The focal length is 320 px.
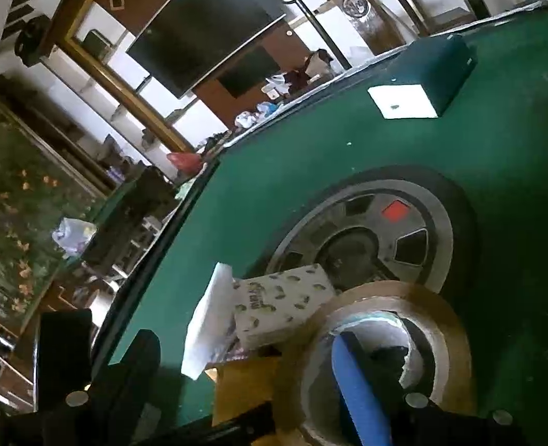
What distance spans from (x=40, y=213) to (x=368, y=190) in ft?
12.01

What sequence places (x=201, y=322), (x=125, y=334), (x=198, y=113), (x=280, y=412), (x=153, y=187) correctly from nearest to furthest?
1. (x=280, y=412)
2. (x=201, y=322)
3. (x=125, y=334)
4. (x=153, y=187)
5. (x=198, y=113)

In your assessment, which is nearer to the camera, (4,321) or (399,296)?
(399,296)

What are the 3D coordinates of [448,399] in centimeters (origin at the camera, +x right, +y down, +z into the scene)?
(7.8, 7.3, 10.9)

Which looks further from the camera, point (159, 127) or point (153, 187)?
point (159, 127)

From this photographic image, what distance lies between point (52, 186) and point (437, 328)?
3.91 m

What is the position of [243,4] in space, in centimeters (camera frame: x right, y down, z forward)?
(-18.6, -170.3, 205.8)

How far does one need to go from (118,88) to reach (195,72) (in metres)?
0.94

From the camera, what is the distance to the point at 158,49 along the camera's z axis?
246.4 centimetres

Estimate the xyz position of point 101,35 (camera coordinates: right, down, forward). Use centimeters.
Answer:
(-164.4, -196.3, 247.4)

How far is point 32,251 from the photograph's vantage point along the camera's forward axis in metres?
2.70

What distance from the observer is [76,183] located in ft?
10.66

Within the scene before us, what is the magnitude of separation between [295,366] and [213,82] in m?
2.93

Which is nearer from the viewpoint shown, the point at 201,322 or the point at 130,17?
the point at 201,322

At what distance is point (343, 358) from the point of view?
10.6cm

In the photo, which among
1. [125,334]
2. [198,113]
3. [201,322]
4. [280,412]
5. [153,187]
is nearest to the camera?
[280,412]

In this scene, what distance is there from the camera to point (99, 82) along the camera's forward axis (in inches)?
110.57

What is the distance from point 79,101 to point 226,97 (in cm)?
180.9

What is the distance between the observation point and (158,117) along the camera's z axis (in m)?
3.14

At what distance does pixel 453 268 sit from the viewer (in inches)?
8.07

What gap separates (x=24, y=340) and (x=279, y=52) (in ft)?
11.58

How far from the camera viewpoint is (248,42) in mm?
2330

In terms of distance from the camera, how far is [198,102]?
293.3 cm
